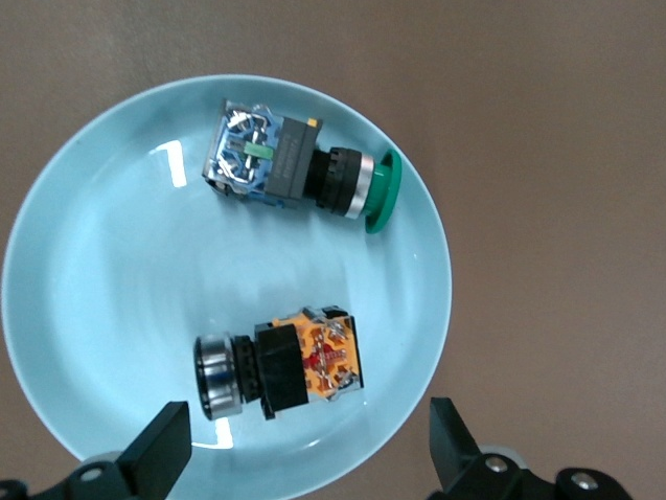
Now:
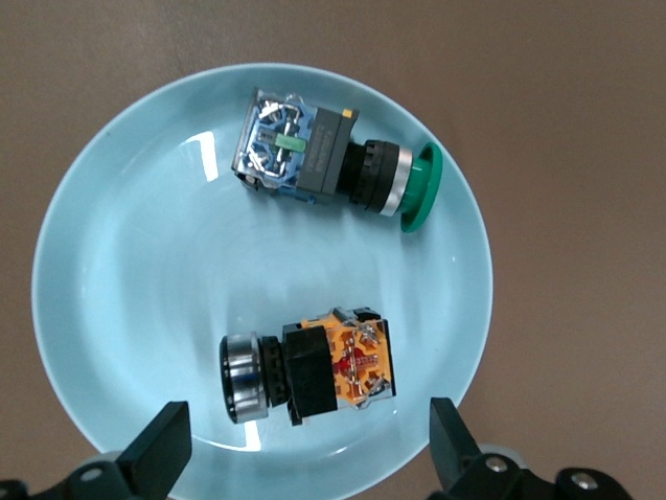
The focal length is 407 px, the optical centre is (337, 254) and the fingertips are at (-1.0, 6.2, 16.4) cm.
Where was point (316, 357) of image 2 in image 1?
[287, 353]
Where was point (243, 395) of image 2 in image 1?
[217, 393]
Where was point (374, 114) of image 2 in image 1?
[338, 123]
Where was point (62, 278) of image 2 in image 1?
[32, 286]
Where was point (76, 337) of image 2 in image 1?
[47, 343]
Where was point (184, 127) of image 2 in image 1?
[154, 135]
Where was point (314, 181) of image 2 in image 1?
[281, 187]
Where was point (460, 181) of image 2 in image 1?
[419, 185]
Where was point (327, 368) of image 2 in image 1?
[298, 364]
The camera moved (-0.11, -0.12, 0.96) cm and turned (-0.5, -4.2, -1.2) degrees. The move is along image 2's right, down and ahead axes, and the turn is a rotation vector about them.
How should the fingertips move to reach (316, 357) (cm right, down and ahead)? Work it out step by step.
In image 1: (287, 353)
Lens distortion: small
With the camera's turn undone = (287, 353) rotated by (0.5, 4.2, 1.2) degrees = (315, 348)
Shift in y = 348 - 357 = -9 px, too small to triangulate
Estimated depth ≈ 15.8 cm
Right of the camera = (x - centre x) · depth / focal length = (316 - 337) · 15.8 / 407 = -0.8 cm
Down from the camera = (y - centre y) · depth / focal length = (357 - 254) · 15.8 / 407 = 4.0 cm
From the fingertips = (right, down, depth) - fingertips = (-0.8, 4.0, 15.8) - (-1.0, 6.2, 16.4) = (0.2, -2.2, -0.6) cm
Would closing now pinch that exact spot? no
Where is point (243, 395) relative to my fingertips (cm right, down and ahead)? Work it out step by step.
In image 1: (217, 393)
Lens distortion: small
With the camera's turn undone = (217, 393) rotated by (0.5, 4.2, 1.2) degrees = (246, 384)
Shift in y = 384 - 395 = -11 px
Pixels from centre = 384 - 254 = 130 px
Depth = (focal length · move down - pixels from centre · move ahead) / shift = (407 · (-0.12) - 130 · 0.96) / (-11) = (-48.84 - 124.8) / (-11) = -173.64 / (-11) = 15.8 cm
Right of the camera = (x - centre x) · depth / focal length = (243 - 337) · 15.8 / 407 = -3.6 cm
Down from the camera = (y - centre y) · depth / focal length = (395 - 254) · 15.8 / 407 = 5.5 cm
From the fingertips = (right, down, depth) - fingertips = (-3.6, 5.5, 15.8) - (-1.0, 6.2, 16.4) = (-2.6, -0.7, -0.6) cm
Would closing now pinch that exact spot? maybe
